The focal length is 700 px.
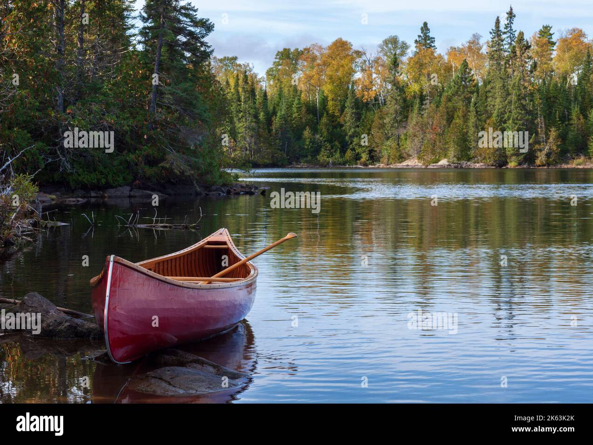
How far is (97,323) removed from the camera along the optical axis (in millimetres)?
12119

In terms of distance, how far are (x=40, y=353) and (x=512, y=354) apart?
26.1 ft

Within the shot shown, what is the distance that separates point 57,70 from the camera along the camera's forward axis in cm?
4348

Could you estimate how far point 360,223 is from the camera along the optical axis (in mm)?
33693

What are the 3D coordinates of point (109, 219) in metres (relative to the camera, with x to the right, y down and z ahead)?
(-9.41, -0.17, 35.27)

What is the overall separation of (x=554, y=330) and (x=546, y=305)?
7.37 ft

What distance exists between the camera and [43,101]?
4494 cm

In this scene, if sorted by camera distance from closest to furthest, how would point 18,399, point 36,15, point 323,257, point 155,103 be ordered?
1. point 18,399
2. point 323,257
3. point 36,15
4. point 155,103

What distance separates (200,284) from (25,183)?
12727mm

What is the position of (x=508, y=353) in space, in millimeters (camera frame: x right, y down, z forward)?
(3560, 2195, 11826)

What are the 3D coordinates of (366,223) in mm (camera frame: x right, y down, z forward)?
(3357, 34, 33818)

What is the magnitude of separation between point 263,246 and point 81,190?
28730 millimetres

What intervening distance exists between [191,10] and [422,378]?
155 feet

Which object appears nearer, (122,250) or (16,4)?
(122,250)

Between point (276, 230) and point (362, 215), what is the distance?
332 inches

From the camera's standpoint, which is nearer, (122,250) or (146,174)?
(122,250)

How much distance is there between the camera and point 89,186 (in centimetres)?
5044

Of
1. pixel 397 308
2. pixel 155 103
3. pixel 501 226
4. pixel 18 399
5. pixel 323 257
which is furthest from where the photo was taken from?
pixel 155 103

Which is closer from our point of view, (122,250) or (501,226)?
(122,250)

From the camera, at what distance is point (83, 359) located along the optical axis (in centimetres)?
1163

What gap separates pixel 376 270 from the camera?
66.7 ft

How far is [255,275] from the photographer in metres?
14.1

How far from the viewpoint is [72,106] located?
4473cm
